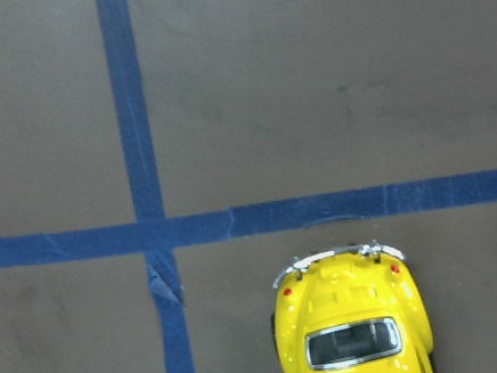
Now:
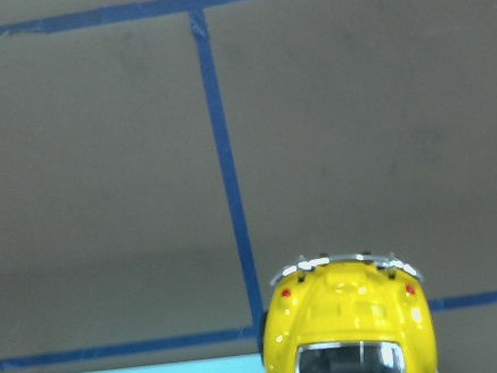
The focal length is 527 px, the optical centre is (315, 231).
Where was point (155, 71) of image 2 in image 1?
[77, 361]
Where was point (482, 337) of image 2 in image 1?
out of view
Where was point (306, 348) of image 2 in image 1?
moved
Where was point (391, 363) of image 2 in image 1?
moved
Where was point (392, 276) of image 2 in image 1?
moved
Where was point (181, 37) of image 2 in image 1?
[128, 302]
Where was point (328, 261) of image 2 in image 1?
moved
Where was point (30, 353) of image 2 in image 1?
out of view
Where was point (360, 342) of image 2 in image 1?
moved
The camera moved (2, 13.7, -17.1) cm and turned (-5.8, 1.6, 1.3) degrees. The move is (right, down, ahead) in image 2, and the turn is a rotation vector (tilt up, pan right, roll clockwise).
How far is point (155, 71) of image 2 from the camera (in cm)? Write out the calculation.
Match in image 1: (77, 361)
Lens distortion: small
Without the rotation = (77, 361) rotated by (5.8, -1.6, -1.3) degrees = (66, 312)
Shift in y = 312 − 71 = 241 px
Pixels from centre = 312 − 231 = 81 px
Depth = (focal length × move down − pixels from centre × move ahead) / shift = (527 × 13.7 − 81 × (-17.1)) / 241 = (7219.9 − (-1385.1)) / 241 = 8605 / 241 = 35.7 cm
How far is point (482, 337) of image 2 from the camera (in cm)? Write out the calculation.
Match in image 1: out of view, so can't triangulate
Depth ≈ 39.8 cm
